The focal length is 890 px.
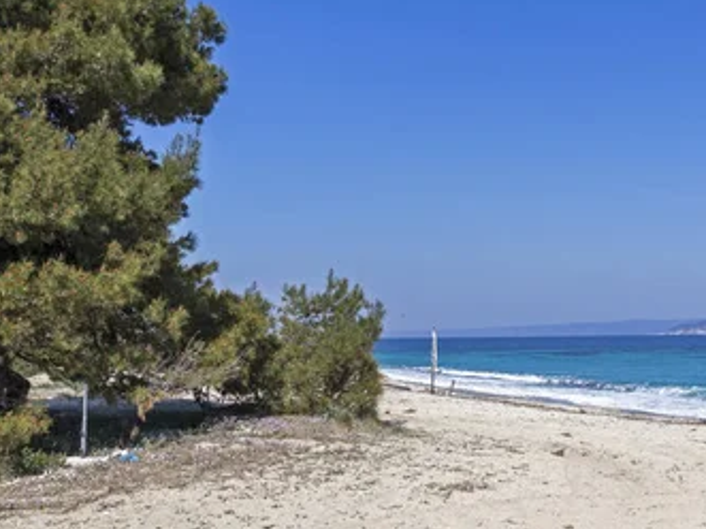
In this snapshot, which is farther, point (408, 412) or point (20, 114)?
point (408, 412)

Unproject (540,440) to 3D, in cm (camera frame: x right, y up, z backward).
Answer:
(328, -307, -1533)

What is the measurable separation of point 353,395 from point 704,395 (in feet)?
78.9

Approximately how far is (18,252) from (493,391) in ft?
96.0

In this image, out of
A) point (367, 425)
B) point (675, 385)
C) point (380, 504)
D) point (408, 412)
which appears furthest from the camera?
point (675, 385)

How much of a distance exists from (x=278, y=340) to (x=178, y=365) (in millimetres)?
3407

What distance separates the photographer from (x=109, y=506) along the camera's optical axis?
26.8ft

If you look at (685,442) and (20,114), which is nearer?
(20,114)

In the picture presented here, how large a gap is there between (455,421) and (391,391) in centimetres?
1385

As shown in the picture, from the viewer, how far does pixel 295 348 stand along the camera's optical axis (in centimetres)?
1489

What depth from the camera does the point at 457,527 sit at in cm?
747

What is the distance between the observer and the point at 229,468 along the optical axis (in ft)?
32.9

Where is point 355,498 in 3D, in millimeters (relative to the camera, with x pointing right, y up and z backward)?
(25, -2274, -8634)

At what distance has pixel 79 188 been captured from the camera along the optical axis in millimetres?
9996

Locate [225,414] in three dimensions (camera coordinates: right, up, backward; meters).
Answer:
(-2.16, -2.56, -15.22)

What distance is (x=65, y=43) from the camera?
1124 cm

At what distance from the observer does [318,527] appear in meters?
7.44

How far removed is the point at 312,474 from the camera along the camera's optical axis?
9.84 meters

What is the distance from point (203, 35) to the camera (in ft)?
46.3

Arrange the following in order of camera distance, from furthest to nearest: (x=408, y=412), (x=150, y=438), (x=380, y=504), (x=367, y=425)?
(x=408, y=412) > (x=367, y=425) > (x=150, y=438) > (x=380, y=504)

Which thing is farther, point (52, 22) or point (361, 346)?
point (361, 346)

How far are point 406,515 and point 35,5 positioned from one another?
8272 millimetres

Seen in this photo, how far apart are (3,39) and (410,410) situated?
1419 centimetres
